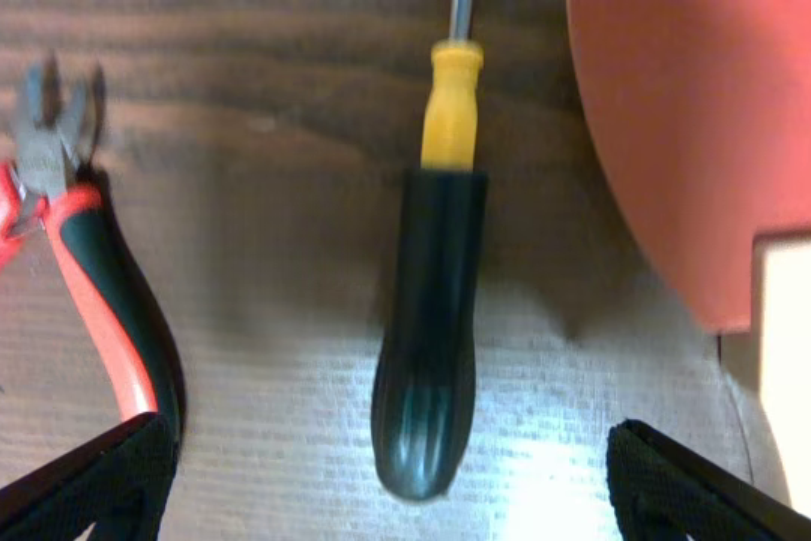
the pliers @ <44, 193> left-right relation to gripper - left
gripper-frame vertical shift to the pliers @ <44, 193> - 1.5 in up
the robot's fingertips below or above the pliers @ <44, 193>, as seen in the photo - below
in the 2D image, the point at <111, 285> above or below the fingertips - above
